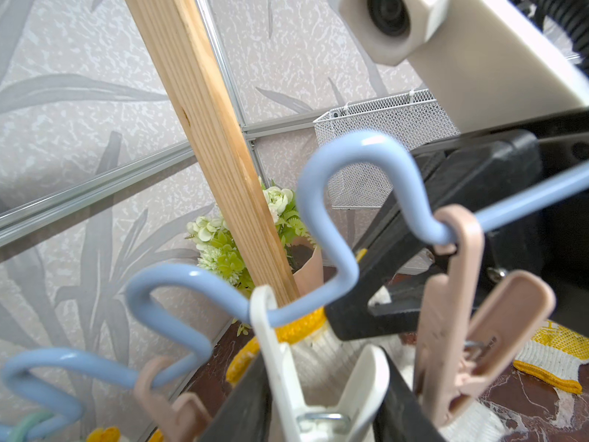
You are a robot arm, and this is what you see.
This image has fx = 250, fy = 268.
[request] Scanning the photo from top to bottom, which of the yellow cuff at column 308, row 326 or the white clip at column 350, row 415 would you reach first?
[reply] the yellow cuff
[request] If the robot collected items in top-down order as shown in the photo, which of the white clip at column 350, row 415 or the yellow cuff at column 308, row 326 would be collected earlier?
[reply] the yellow cuff
